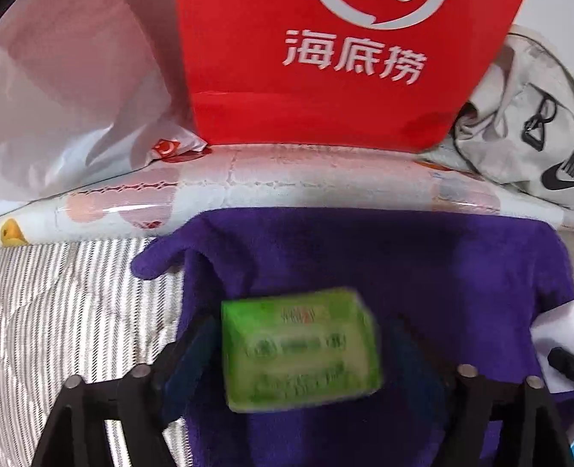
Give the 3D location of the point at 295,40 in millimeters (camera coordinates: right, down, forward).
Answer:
(3, -118, 130)

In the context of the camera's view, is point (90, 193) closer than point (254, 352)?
No

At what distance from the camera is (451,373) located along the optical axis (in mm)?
64

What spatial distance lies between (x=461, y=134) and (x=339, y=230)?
0.707ft

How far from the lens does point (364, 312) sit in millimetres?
125

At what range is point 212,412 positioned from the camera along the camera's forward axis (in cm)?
9.8

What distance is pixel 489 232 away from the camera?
0.163 m

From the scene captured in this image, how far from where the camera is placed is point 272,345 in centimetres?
11.2

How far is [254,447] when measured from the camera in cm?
10.5

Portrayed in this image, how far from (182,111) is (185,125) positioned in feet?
0.042

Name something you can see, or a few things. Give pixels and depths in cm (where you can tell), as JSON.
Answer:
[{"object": "red paper bag", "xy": [343, 44], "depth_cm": 13.2}, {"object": "green tissue pack", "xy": [302, 350], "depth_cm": 11.1}, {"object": "white plastic bag", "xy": [64, 78]}, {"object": "rolled white patterned sheet", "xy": [266, 181], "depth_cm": 14.8}, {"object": "purple towel", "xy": [394, 262], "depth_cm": 15.8}]

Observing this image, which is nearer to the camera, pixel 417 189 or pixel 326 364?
pixel 326 364

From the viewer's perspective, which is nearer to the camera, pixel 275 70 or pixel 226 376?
pixel 226 376

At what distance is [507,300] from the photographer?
0.525ft

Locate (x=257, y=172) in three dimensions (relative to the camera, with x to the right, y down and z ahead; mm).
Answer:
(-18, -36, 152)

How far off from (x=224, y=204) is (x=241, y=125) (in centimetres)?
8.6

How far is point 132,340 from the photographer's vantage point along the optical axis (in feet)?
0.433

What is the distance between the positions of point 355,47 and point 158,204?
0.154 meters
